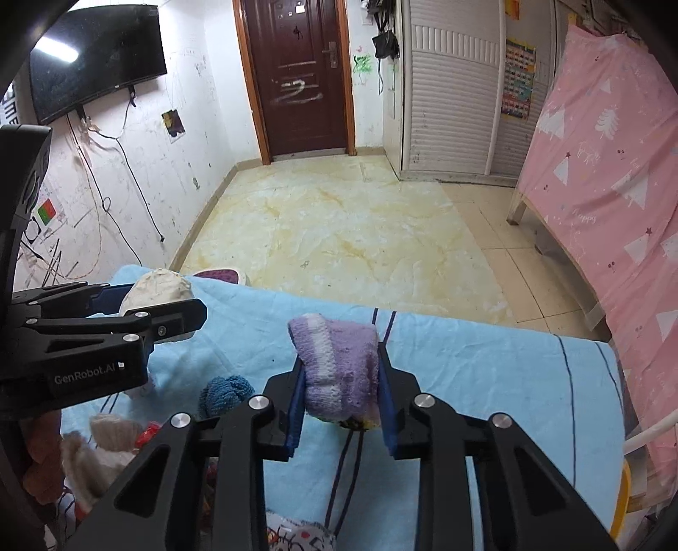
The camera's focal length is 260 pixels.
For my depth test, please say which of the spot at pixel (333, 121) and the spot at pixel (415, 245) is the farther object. The spot at pixel (333, 121)
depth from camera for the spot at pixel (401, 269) 4.1 feet
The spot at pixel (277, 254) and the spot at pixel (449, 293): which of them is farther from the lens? The spot at pixel (277, 254)
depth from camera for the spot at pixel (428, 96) 4.3 feet
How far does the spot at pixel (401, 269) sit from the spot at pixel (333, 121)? 5.4 feet
